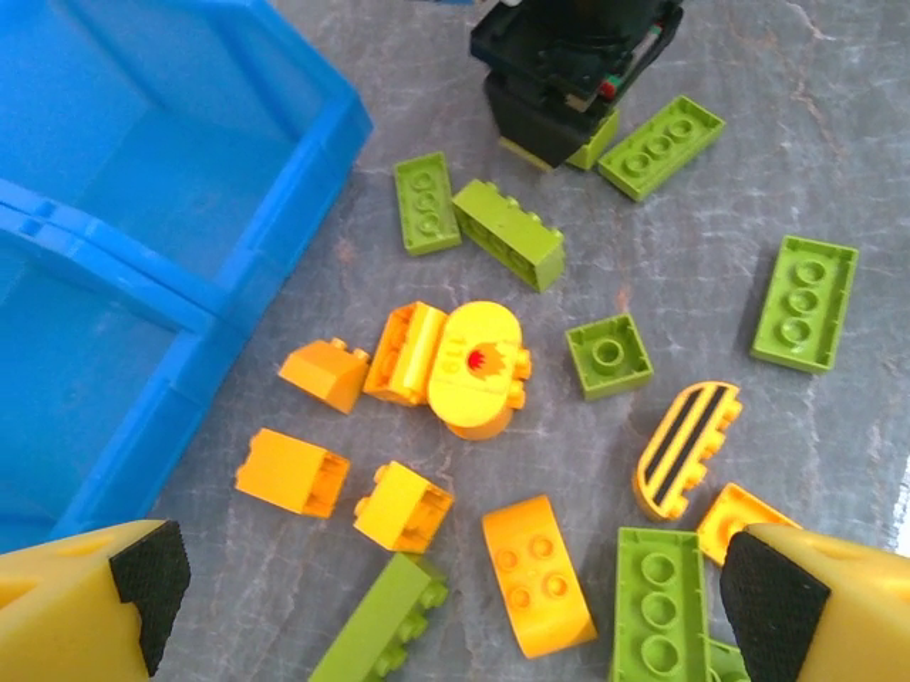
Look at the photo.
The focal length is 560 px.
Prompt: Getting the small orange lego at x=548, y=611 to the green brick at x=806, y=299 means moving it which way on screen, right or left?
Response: Right.

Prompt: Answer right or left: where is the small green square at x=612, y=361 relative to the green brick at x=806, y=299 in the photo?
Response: Left.

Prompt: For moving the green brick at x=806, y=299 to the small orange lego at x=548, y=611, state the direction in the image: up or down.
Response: Down.

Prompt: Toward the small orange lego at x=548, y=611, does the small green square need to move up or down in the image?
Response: Down.

